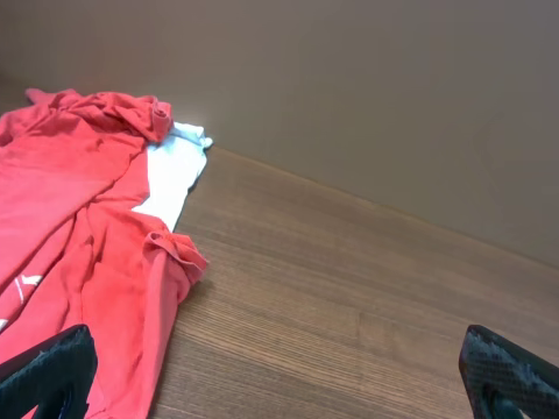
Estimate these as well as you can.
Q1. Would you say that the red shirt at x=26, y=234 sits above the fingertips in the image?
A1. yes

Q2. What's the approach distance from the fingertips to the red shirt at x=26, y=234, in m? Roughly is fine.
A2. about 0.18 m

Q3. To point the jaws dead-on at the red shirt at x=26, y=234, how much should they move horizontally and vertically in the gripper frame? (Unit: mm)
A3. left 193 mm, then down 70 mm

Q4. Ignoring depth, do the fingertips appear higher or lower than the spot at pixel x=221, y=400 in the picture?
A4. higher

